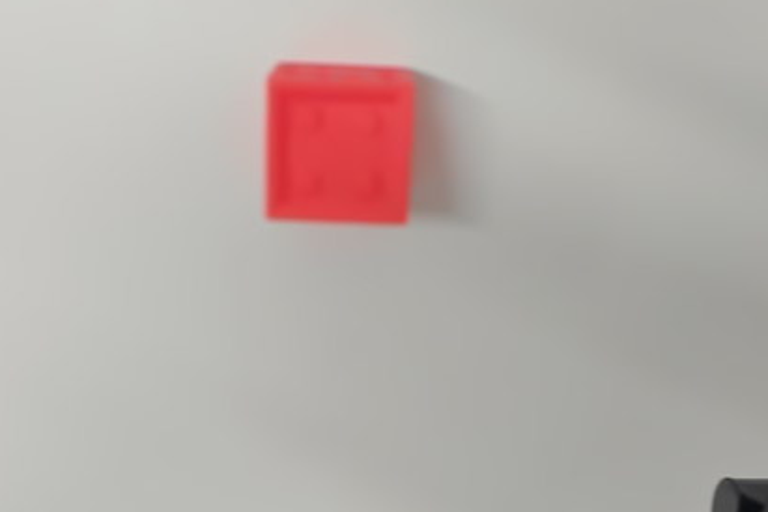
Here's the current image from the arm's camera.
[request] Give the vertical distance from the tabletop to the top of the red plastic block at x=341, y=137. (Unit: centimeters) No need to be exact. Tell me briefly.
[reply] Its top is 5 cm up.
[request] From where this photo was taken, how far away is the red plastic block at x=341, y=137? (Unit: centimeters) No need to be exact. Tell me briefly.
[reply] It's 35 cm away.
